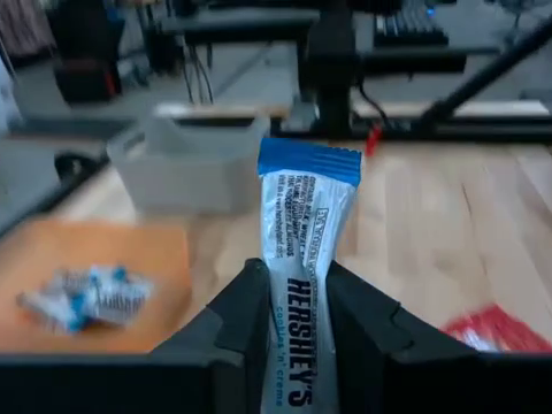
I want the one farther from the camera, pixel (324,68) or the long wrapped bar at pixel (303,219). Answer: Pixel (324,68) is the more distant one.
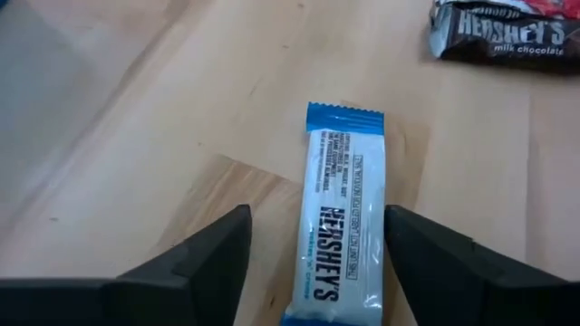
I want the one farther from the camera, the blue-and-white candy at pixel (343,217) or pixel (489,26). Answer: Pixel (489,26) is the more distant one.
